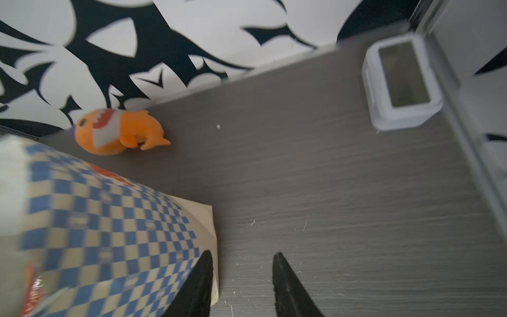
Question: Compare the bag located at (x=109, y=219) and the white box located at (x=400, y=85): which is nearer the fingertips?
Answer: The bag is nearest.

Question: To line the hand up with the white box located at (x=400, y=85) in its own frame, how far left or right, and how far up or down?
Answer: It's 23.8 cm right and 6.2 cm up in the gripper's frame.

